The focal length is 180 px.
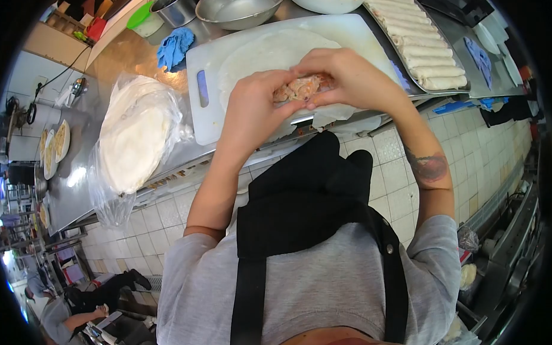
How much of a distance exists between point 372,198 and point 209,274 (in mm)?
1116

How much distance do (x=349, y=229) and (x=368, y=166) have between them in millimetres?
509

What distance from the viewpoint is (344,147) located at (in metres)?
1.091

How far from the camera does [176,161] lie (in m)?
0.303

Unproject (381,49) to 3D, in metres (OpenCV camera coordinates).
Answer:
(0.198, -0.232, 0.245)

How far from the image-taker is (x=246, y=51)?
0.266 m

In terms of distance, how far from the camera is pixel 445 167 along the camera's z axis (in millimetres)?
203

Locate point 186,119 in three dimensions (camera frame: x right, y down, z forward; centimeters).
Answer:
(-15.8, -9.6, 28.9)

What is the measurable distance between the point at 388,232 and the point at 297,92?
0.234 m

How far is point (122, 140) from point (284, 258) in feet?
1.292

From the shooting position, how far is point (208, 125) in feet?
0.878

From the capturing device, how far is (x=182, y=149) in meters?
0.298

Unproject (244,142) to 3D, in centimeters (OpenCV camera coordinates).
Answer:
(-3.7, -3.5, 21.3)

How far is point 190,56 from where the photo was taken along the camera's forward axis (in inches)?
10.64

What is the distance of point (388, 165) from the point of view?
3.568 feet

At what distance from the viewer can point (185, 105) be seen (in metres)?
0.285

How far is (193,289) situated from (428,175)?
36.3 cm
